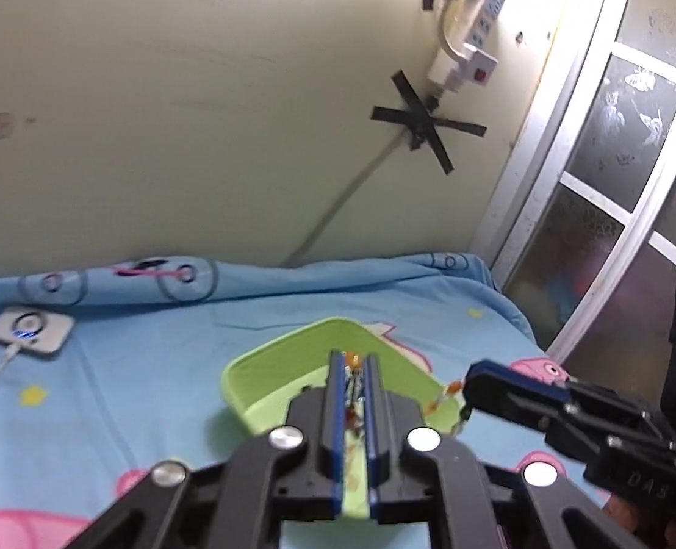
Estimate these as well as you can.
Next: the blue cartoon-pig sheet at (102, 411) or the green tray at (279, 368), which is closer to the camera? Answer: Looking at the blue cartoon-pig sheet at (102, 411) and the green tray at (279, 368), what sits nearer the lens is the blue cartoon-pig sheet.
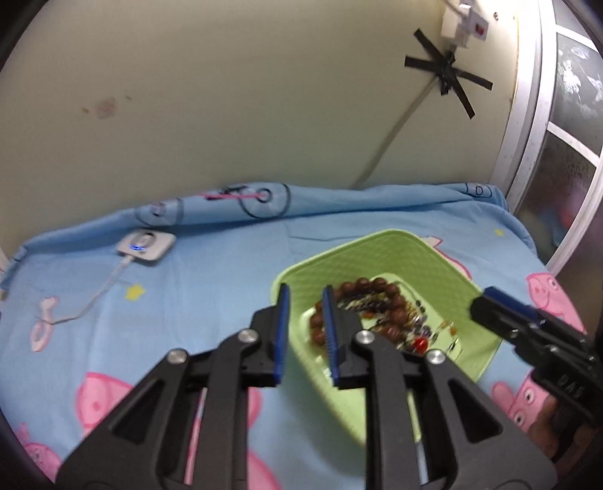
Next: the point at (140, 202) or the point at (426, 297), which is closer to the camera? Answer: Looking at the point at (140, 202) and the point at (426, 297), what sits nearer the lens is the point at (426, 297).
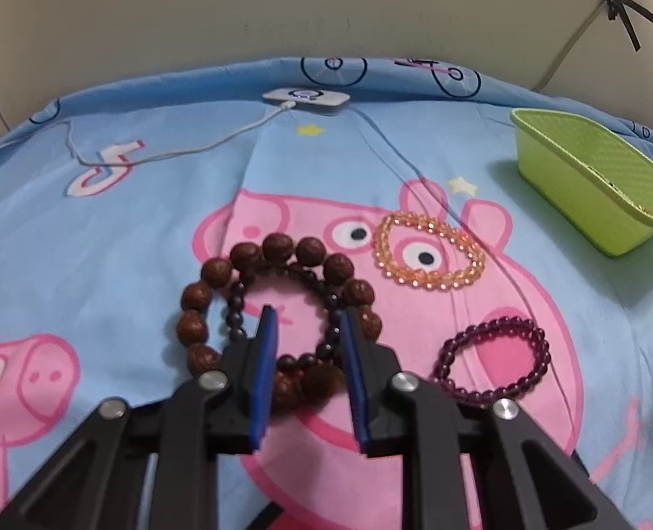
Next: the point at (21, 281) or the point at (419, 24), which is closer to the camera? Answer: Looking at the point at (21, 281) and the point at (419, 24), what sits nearer the lens is the point at (21, 281).
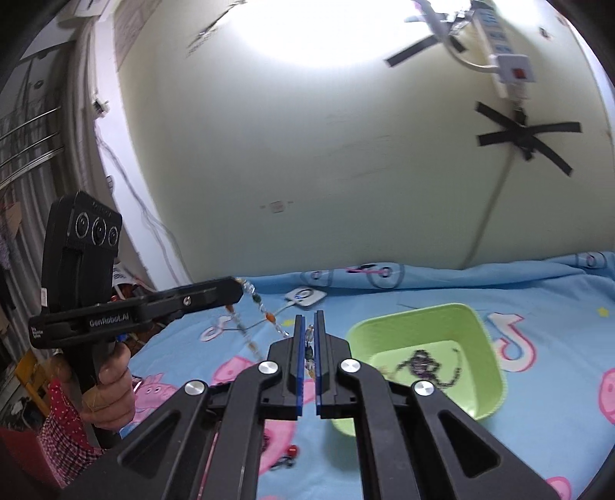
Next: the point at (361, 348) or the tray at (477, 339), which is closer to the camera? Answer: Looking at the point at (361, 348) and the tray at (477, 339), what sits nearer the lens is the tray at (477, 339).
